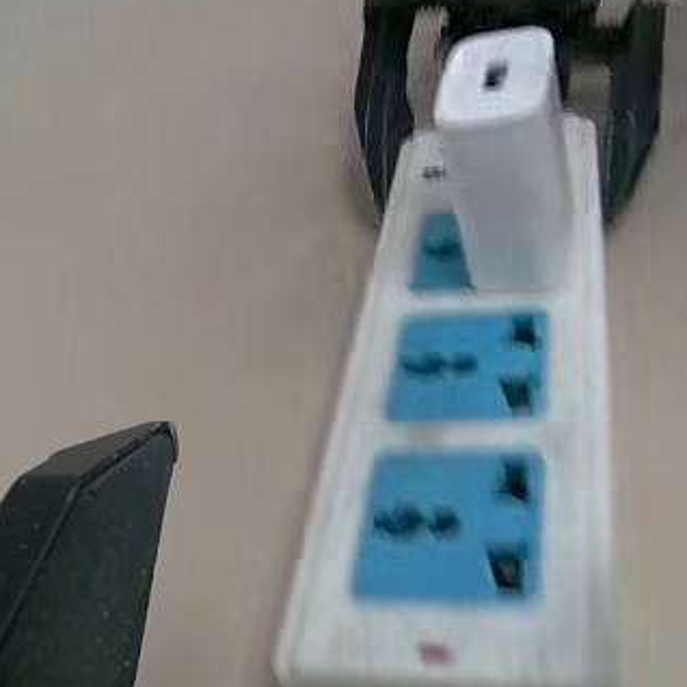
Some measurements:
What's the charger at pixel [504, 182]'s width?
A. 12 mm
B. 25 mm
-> B
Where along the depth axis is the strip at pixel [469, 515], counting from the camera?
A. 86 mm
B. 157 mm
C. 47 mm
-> B
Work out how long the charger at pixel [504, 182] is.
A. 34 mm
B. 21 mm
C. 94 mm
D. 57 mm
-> D
